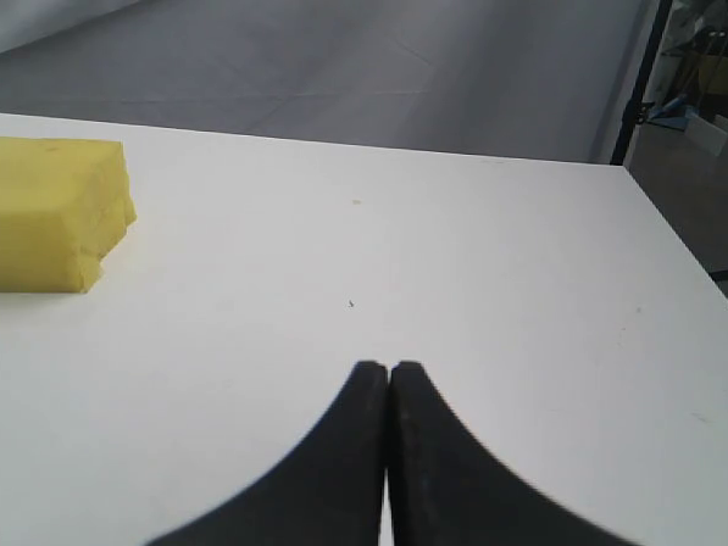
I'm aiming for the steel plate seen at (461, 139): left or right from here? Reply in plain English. I can't see the steel plate here.
